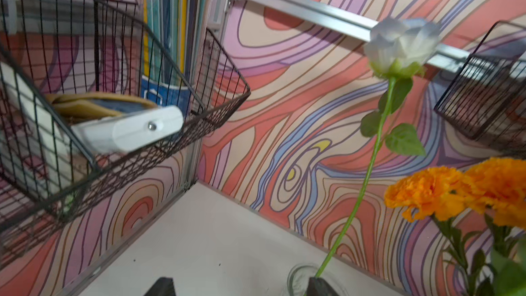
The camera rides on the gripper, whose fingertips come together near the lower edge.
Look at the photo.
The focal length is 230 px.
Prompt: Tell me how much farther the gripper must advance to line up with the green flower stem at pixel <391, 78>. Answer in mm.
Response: 229 millimetres

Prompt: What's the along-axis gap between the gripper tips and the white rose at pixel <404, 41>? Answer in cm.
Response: 20.9 centimetres

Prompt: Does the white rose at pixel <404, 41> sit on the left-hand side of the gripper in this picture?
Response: no

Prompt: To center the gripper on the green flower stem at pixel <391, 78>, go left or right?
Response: right

